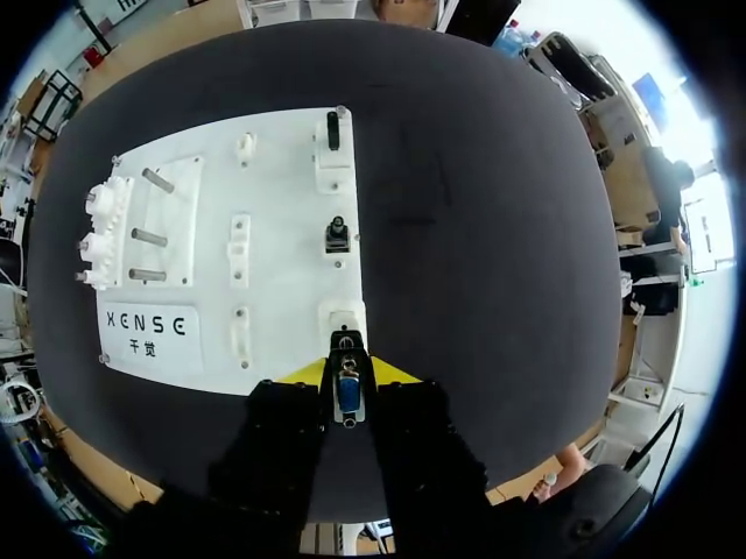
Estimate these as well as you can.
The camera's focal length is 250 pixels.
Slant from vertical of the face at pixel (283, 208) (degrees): 90 degrees
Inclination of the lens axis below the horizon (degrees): 80 degrees
